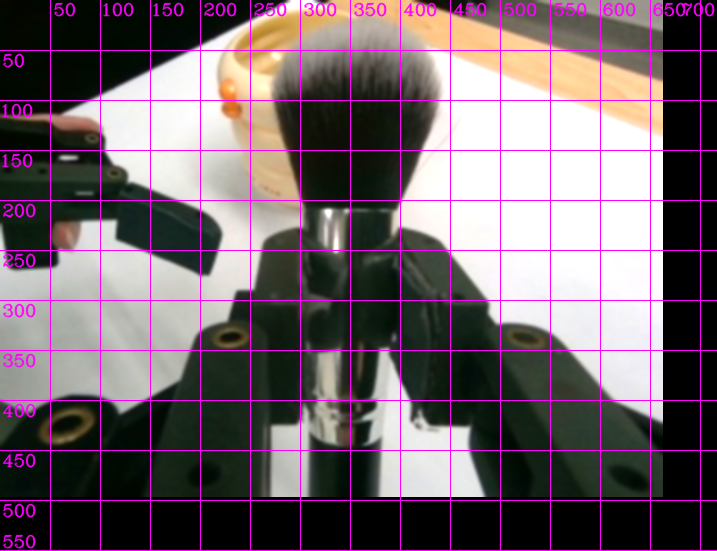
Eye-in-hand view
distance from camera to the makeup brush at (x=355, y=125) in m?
0.077
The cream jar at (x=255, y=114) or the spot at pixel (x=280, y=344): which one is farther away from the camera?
cream jar at (x=255, y=114)
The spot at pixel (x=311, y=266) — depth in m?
0.087
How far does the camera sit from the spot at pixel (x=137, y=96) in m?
0.427
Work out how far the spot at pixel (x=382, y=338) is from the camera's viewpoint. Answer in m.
0.087
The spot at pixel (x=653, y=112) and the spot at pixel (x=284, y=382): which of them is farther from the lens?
spot at pixel (x=653, y=112)
